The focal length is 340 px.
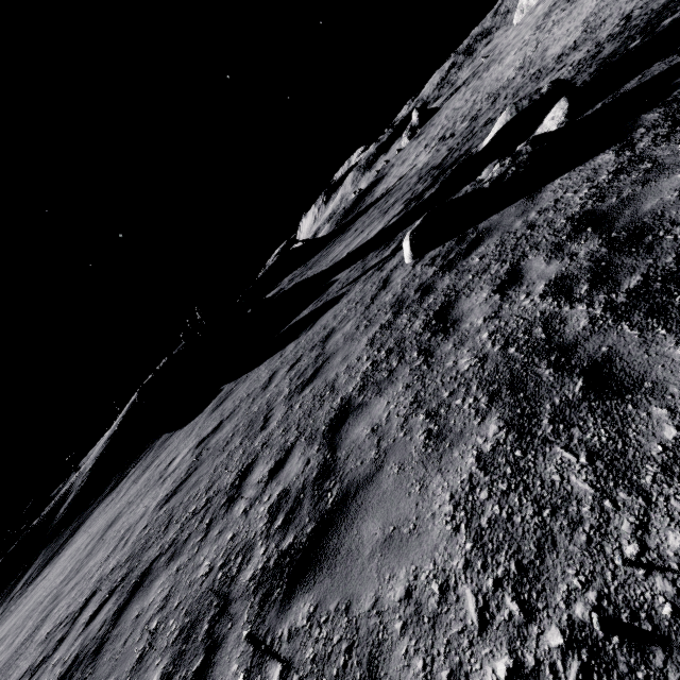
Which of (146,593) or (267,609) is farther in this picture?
(146,593)

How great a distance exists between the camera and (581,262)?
3750 mm

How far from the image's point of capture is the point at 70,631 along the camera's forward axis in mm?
5836

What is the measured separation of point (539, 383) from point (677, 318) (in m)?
1.01

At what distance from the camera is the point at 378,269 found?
10.8 meters

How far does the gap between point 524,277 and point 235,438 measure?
6477mm

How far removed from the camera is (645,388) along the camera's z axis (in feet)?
7.34

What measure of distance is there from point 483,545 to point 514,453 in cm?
70

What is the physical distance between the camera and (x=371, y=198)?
67375 millimetres

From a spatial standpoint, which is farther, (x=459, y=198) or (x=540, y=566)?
(x=459, y=198)

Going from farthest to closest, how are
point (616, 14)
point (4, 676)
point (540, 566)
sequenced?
point (616, 14) → point (4, 676) → point (540, 566)

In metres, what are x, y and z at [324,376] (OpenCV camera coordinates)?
(-0.30, 0.72, 6.64)

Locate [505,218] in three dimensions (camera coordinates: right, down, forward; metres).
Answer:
(3.17, -2.33, 6.52)

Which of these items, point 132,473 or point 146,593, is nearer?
point 146,593

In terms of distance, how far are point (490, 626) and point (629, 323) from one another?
7.92 feet

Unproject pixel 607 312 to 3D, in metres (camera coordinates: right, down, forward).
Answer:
(2.32, -0.24, 2.95)

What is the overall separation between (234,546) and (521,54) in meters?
57.1

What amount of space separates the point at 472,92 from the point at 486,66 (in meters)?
25.4

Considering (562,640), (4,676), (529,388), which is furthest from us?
(4,676)

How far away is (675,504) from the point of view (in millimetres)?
1699

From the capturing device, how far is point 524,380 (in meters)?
3.00

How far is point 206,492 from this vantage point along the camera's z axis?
632 cm

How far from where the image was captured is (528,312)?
12.2 ft
